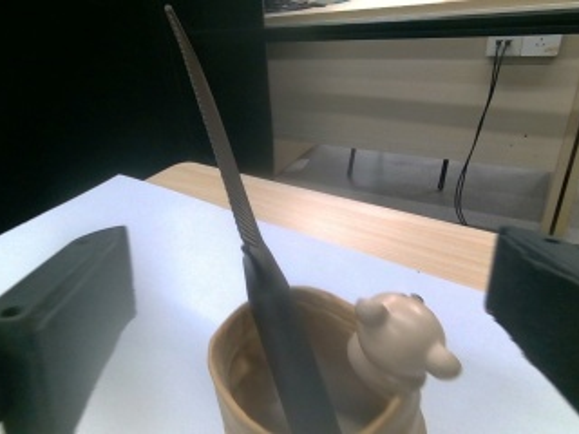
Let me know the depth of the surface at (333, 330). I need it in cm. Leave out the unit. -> 17.1
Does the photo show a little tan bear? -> yep
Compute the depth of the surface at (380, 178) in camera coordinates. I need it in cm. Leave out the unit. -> 182.6
